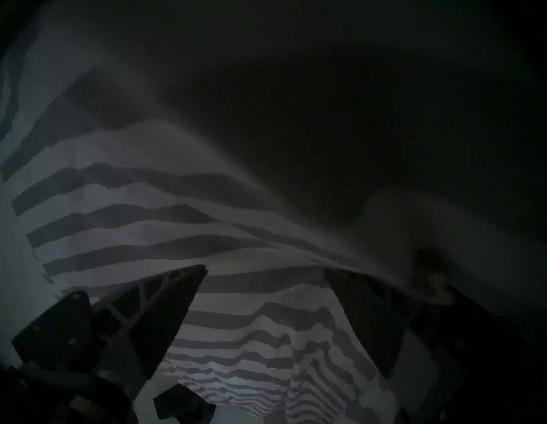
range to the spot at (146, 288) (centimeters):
8
